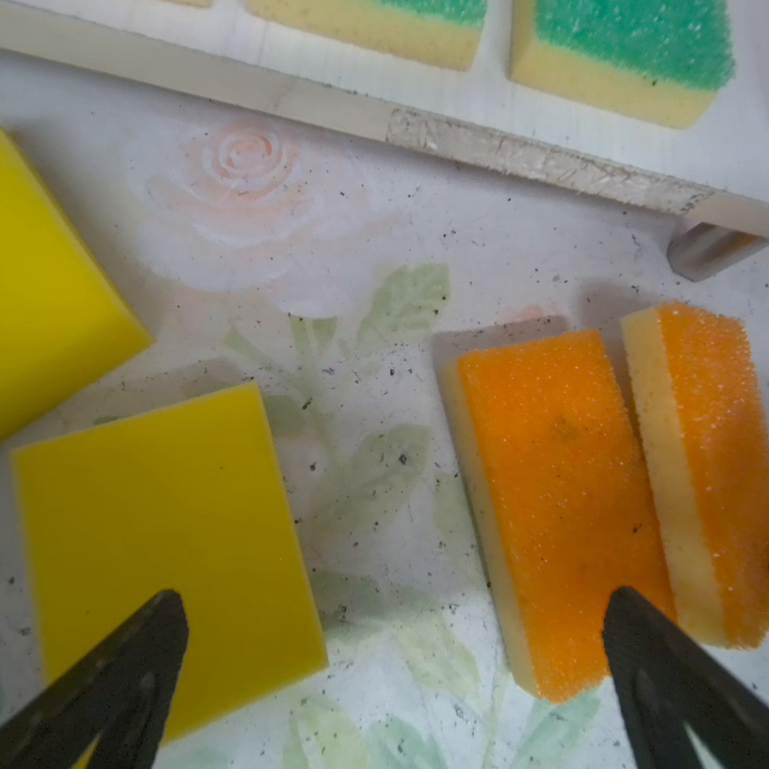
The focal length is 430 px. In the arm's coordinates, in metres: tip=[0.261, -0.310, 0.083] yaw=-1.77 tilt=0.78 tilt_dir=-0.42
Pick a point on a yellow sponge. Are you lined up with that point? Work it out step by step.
Yellow sponge: pixel (150, 498)
Where the gripper would land if lowered vertically: (353, 575)
Error right in the picture ≈ -0.064 m
Error up in the picture ≈ 0.026 m
Picture right, in the arm's axes = (cos(yaw), sin(yaw)) = (cos(-1.77), sin(-1.77)) = (-0.198, -0.980)
Picture up, in the arm's axes = (-sin(yaw), cos(yaw)) = (0.980, -0.198)
Move = error right × picture right + error up × picture up = -0.064 × (-0.198, -0.980) + 0.026 × (0.980, -0.198) = (0.038, 0.058) m
New position = tip + move = (0.261, -0.310) + (0.038, 0.058) = (0.299, -0.252) m
Length of the move = √(0.038² + 0.058²) = 0.069 m
Lined up (within 0.02 m)? 0.069 ≥ 0.02, so no
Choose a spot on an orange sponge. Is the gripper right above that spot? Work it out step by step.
Orange sponge: pixel (548, 446)
Where the gripper would land if lowered vertically: (353, 575)
Error right in the picture ≈ 0.072 m
Error up in the picture ≈ 0.044 m
Picture right, in the arm's axes = (cos(yaw), sin(yaw)) = (cos(-1.77), sin(-1.77)) = (-0.198, -0.980)
Picture up, in the arm's axes = (-sin(yaw), cos(yaw)) = (0.980, -0.198)
Move = error right × picture right + error up × picture up = 0.072 × (-0.198, -0.980) + 0.044 × (0.980, -0.198) = (0.029, -0.079) m
New position = tip + move = (0.261, -0.310) + (0.029, -0.079) = (0.290, -0.389) m
Length of the move = √(0.029² + (-0.079)²) = 0.084 m
Lined up (within 0.02 m)? 0.084 ≥ 0.02, so no
